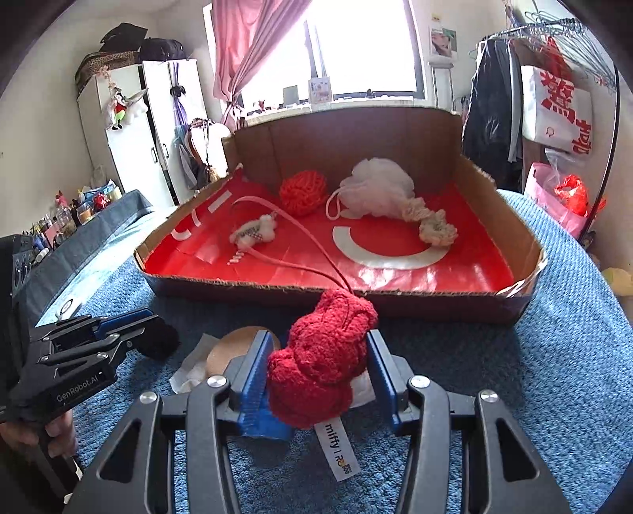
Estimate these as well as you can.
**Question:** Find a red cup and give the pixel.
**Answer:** The camera can't see the red cup from here.

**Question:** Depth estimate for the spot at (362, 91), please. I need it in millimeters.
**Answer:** roughly 1454 millimeters

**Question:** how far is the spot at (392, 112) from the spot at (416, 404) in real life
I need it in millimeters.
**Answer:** roughly 346 millimeters

